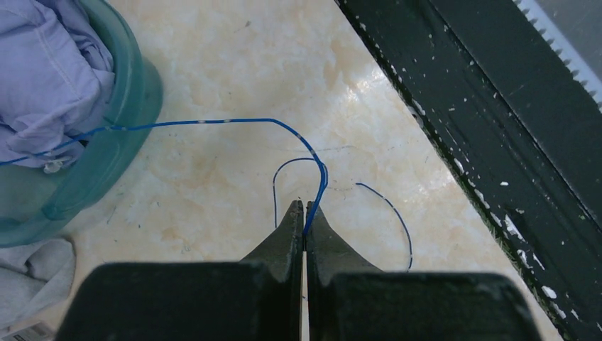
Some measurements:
How far is point (292, 35) to point (429, 40)? Give it in mm. 132 millimeters
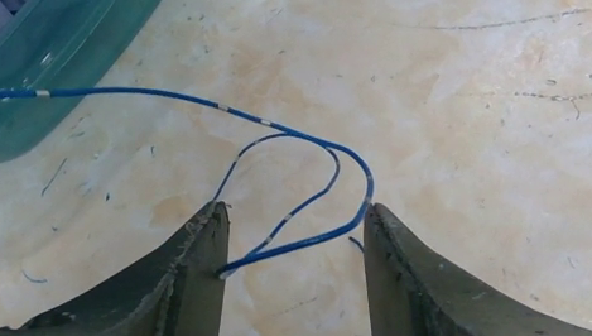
How far is point (456, 46) to point (462, 61)? Give it in mm. 8 millimeters
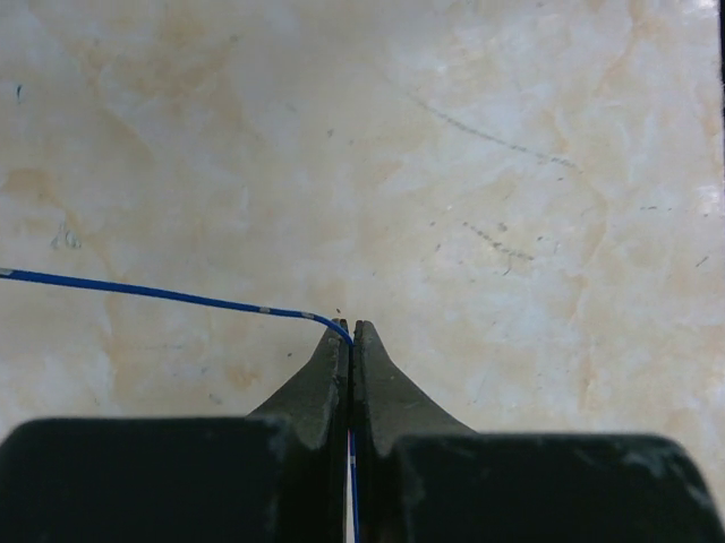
How far is point (493, 59) to point (222, 92)? Give it in mm. 105 millimeters
